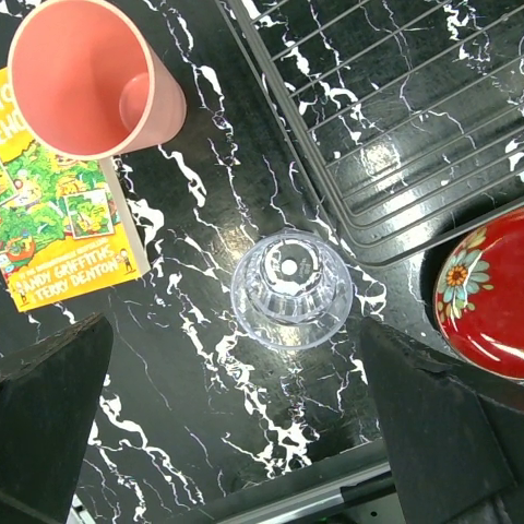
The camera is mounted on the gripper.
(1) Suppose the image is cut in two down the middle and only the left piece is saved. Is the orange-green booklet in the saved piece?
Solution: Yes.
(2) If the gripper moves left in the camera's view, relative to the orange-green booklet is it heading toward it or away from it?
Solution: Toward it.
(3) With sorted(objs, key=lambda o: o.x), would the pink cup appear after or before a detection at the image's centre column?
Solution: Before.
(4) Mirror this picture across its horizontal midline: is the pink cup now right or left of centre?
Solution: Left.
(5) In pixel coordinates where y counts downward from the top row, which of the pink cup or the orange-green booklet has the larger y value?
Solution: The orange-green booklet.
